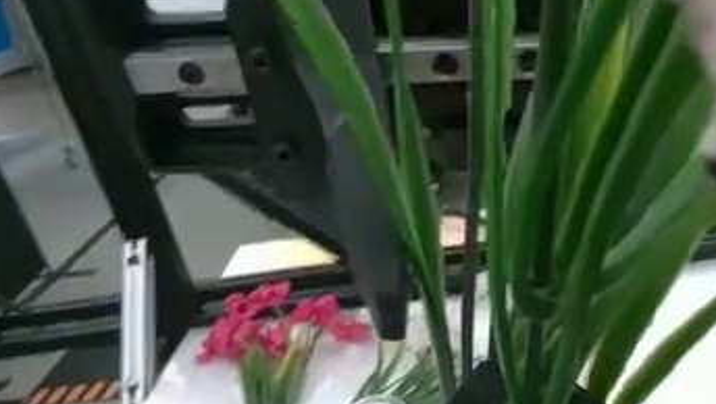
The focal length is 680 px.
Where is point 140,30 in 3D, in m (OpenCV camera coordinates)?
(-0.049, -0.039, 0.169)

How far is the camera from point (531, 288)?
0.086 meters

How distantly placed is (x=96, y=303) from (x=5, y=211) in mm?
2475

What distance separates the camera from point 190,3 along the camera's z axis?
163mm

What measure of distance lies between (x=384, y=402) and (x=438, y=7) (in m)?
0.255

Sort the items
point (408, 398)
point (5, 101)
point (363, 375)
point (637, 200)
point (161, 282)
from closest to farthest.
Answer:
point (637, 200) < point (408, 398) < point (363, 375) < point (161, 282) < point (5, 101)

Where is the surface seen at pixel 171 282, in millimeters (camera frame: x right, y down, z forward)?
(-174, 78, 667)

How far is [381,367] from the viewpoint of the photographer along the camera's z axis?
1.710 feet

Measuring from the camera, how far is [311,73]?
0.140m

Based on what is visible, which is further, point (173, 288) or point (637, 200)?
point (173, 288)

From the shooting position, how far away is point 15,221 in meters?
2.995

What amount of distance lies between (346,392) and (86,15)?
1.370 feet

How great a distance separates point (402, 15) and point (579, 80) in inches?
3.87

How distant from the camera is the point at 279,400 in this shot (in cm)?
52.3

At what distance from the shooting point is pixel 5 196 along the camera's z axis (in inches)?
117.04

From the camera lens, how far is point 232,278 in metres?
0.730

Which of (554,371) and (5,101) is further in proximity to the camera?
(5,101)

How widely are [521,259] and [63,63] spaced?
0.574 metres

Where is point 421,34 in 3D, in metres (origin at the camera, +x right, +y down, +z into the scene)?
(0.016, -0.040, 0.168)

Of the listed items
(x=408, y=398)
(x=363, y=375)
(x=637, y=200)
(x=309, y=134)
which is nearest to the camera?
(x=637, y=200)

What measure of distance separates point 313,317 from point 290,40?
48.1 cm

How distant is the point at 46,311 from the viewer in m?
0.762
